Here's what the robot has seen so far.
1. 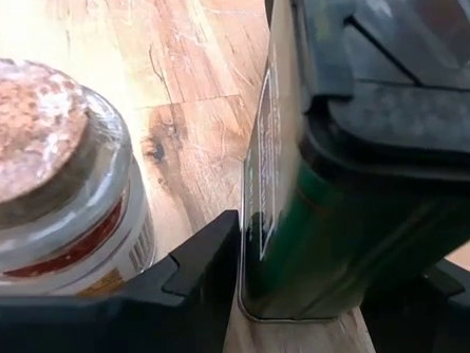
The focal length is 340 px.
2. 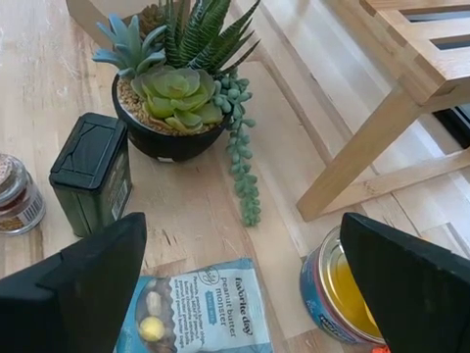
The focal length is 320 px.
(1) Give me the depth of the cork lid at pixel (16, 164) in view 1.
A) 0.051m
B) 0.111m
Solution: A)
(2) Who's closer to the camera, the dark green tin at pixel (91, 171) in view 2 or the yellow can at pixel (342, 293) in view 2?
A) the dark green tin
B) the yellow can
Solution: A)
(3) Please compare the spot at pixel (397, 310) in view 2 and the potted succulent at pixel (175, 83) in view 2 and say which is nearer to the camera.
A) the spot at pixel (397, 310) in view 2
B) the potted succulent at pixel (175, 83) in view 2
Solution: A)
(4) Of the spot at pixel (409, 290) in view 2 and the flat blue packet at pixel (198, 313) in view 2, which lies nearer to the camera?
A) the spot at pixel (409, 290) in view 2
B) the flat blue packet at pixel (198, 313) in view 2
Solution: A)
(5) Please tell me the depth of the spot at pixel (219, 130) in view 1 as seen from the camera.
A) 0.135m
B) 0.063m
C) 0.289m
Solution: A)
